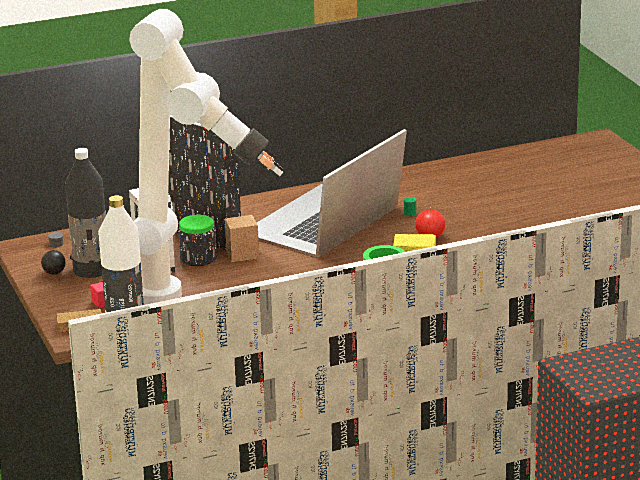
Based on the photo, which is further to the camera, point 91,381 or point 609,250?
point 609,250

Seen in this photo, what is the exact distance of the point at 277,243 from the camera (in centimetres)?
466.8

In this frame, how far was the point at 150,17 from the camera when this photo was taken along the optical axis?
13.536 ft

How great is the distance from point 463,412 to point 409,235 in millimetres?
471

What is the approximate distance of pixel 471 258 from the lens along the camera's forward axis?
167.34 inches

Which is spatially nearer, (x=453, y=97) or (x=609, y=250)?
(x=609, y=250)

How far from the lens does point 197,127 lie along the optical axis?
14.991ft

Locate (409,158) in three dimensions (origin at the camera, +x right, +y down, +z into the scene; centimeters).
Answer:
(25.0, -22.7, 532.3)

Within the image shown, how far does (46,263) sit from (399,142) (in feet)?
3.023

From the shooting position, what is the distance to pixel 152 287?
14.438 feet

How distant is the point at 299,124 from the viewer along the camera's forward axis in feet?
16.892

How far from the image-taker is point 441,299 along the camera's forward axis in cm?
426.5

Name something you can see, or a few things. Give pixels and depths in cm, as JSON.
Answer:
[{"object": "laptop", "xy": [341, 202], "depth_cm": 460.2}, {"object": "jar", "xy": [197, 240], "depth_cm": 455.1}]

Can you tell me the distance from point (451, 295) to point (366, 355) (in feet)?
0.766

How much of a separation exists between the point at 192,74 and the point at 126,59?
0.786m

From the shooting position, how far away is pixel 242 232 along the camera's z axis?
457.5 centimetres

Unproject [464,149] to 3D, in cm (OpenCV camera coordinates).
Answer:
(40.7, -25.5, 537.9)

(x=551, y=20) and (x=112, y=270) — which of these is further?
(x=551, y=20)
